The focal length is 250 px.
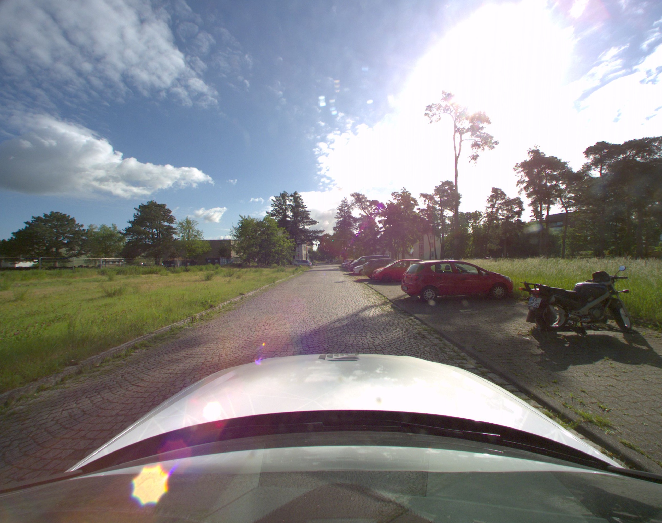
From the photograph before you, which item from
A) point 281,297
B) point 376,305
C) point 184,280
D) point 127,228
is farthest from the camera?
point 127,228

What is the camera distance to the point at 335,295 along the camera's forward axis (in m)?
10.1

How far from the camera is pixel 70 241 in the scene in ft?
233

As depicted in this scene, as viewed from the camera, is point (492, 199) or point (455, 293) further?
point (492, 199)

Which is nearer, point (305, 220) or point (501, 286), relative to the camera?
point (501, 286)

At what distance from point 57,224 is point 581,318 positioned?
10805 centimetres

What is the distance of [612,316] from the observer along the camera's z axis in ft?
16.4

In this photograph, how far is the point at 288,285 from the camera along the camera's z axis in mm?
14579

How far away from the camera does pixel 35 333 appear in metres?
4.32

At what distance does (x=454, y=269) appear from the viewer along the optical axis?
8837 millimetres

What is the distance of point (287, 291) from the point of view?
39.4 feet

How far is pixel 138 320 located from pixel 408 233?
197 ft

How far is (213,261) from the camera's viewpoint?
1636 inches

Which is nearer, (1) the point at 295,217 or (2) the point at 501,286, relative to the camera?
(2) the point at 501,286

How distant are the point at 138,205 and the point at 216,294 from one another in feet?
270

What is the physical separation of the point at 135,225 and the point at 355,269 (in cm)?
6578

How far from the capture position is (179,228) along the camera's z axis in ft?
232

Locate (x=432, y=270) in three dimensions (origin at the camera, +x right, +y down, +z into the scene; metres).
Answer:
(3.43, 0.35, 8.73)

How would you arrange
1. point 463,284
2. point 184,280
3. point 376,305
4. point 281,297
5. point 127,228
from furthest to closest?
point 127,228 > point 184,280 > point 281,297 > point 463,284 > point 376,305

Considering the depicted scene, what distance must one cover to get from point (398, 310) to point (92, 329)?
283 inches

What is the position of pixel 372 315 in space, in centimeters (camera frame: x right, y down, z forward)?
(100, 146, 669)

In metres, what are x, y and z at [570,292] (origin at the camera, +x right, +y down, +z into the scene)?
(4.65, 0.63, 4.90)

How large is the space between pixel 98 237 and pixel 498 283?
3741 inches
